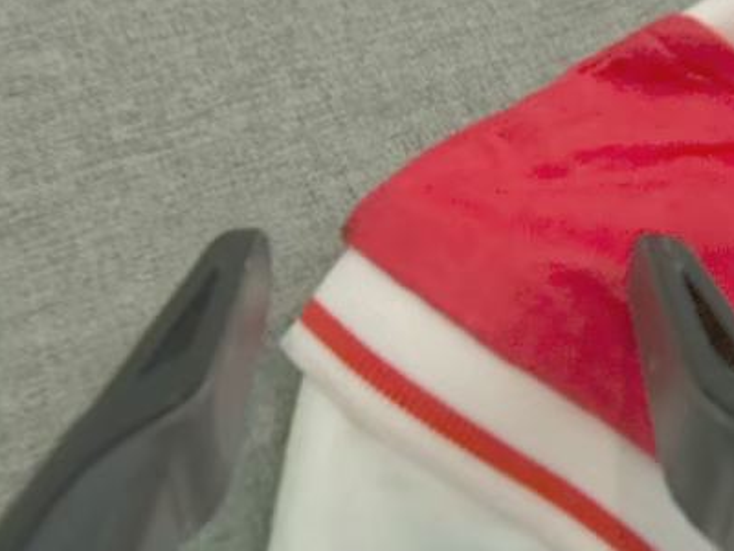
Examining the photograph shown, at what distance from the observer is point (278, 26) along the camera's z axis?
5.78 inches

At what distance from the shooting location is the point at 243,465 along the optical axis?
12.0 centimetres

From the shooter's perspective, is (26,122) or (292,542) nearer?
(292,542)

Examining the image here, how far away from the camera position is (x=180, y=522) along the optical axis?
82 millimetres

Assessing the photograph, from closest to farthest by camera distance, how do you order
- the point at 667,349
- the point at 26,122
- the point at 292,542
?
1. the point at 667,349
2. the point at 292,542
3. the point at 26,122

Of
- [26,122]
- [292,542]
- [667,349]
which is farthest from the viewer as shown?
[26,122]

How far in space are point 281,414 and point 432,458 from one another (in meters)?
0.022

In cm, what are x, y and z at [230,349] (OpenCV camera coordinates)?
(-1.3, 0.7, 9.0)

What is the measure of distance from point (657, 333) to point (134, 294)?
7.2 centimetres

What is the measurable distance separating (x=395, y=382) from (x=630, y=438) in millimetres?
30

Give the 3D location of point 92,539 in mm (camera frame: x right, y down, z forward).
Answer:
(-21, 20, 71)

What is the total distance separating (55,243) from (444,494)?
0.212ft

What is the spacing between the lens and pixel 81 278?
12.8cm

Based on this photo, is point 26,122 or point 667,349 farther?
point 26,122

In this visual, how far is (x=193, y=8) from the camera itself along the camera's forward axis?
0.147 metres

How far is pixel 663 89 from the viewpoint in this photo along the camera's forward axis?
0.133 metres

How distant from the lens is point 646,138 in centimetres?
12.8

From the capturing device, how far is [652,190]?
124mm

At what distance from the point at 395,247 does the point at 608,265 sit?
0.028 m

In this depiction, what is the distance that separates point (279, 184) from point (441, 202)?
0.027 metres

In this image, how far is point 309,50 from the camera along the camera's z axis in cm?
14.5

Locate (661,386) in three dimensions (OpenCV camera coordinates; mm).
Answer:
(30, 11, 90)
